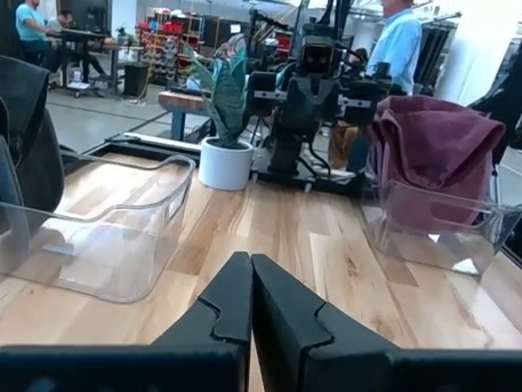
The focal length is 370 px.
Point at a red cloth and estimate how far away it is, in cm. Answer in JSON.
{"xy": [434, 137], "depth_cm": 62.0}
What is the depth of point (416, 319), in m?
0.362
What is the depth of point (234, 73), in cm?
60.0
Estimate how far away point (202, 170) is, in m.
0.630
